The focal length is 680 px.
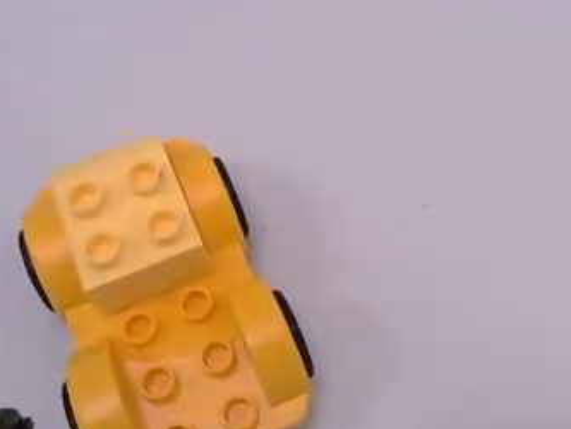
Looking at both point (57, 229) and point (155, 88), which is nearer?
point (57, 229)

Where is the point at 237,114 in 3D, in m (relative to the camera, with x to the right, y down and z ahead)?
(-0.017, -0.036, 0.241)

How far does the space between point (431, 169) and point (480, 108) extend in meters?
0.032

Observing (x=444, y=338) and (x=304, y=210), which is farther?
(x=304, y=210)

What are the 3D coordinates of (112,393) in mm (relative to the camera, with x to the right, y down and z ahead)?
(-41, 43, 166)

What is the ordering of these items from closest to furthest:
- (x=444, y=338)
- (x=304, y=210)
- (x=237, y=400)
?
(x=237, y=400)
(x=444, y=338)
(x=304, y=210)

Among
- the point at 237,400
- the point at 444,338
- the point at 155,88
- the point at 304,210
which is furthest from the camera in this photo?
the point at 155,88

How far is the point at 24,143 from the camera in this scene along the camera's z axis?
24.0cm

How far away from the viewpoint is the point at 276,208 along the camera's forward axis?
222 millimetres

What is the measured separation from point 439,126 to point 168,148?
0.312 ft

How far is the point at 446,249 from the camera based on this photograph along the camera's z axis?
0.696 feet

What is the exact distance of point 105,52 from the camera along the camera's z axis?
256mm

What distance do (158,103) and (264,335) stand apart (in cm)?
10.8

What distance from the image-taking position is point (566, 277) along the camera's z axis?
20.5 centimetres

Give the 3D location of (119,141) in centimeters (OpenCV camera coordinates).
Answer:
(-5.7, -2.5, 23.8)

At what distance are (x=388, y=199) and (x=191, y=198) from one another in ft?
0.224

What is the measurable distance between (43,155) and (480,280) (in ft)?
0.497

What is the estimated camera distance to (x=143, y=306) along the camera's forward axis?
0.186m

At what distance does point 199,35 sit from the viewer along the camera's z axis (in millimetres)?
258

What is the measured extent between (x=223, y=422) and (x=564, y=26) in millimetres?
194

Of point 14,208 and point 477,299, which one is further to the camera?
point 14,208

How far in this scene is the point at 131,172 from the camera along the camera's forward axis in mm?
186

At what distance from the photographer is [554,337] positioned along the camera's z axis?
7.76 inches
